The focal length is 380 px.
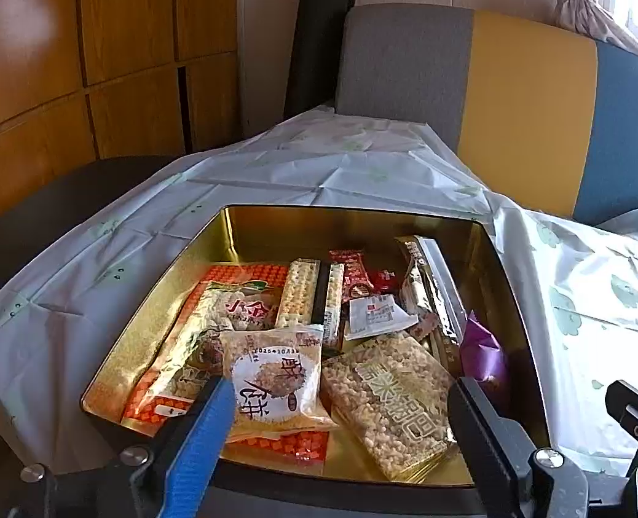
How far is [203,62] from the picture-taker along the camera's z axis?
116.1 cm

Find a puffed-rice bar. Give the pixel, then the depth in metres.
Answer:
(386, 404), 0.218 metres

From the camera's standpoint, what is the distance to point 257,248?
1.362 feet

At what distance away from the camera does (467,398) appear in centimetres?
9.7

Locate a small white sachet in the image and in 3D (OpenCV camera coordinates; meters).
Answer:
[374,318], at (0.039, 0.042, 0.263)

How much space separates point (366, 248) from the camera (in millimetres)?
398

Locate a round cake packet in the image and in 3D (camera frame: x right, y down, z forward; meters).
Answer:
(276, 386), at (-0.027, 0.077, 0.221)

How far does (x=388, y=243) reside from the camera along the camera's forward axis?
392 mm

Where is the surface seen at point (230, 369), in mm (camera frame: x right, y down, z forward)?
(-57, 70, 228)

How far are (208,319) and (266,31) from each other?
1.371 m

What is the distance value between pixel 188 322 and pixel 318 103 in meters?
1.024

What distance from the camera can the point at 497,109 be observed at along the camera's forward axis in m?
0.897

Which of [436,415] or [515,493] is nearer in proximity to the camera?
[515,493]

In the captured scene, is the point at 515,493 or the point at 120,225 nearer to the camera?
the point at 515,493

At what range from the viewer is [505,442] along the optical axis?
76 millimetres

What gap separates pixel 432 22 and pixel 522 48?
0.264m

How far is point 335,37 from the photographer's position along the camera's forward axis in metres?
1.069

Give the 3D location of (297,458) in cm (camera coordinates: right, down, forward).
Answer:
(-1.4, 12.0, 20.6)

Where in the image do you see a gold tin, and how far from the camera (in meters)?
(245, 232), 0.411 meters

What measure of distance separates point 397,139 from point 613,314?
575 mm

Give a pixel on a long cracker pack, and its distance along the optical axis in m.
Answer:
(313,294), 0.308 m

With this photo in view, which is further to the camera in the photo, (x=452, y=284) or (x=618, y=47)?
(x=618, y=47)

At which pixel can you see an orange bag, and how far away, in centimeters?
[196, 343], 27.5 centimeters
